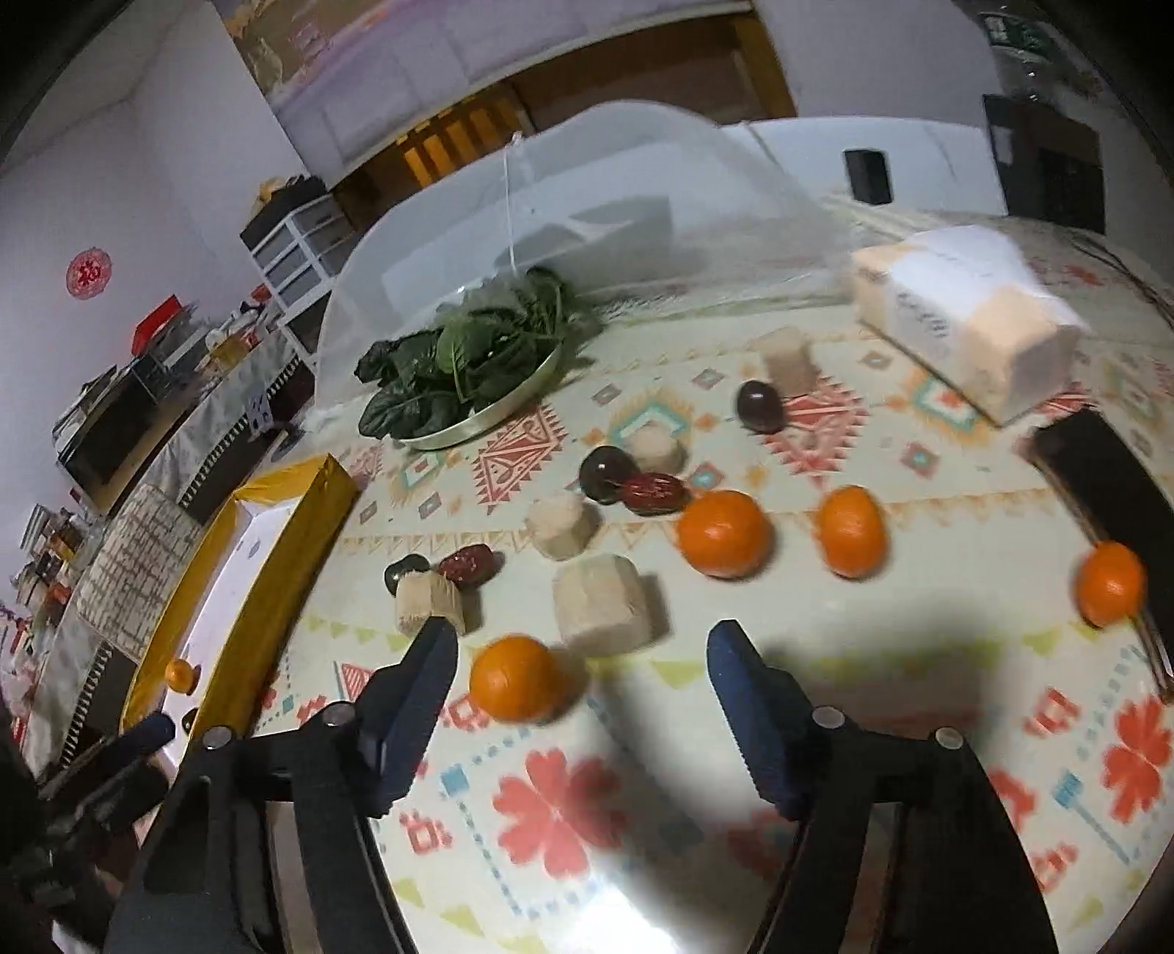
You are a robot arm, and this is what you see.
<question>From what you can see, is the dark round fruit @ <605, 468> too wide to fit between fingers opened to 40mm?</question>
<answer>no</answer>
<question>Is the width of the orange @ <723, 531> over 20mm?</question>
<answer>yes</answer>
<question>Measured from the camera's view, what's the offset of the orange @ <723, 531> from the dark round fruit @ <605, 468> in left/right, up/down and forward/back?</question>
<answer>right 41mm, then down 28mm, then back 59mm</answer>
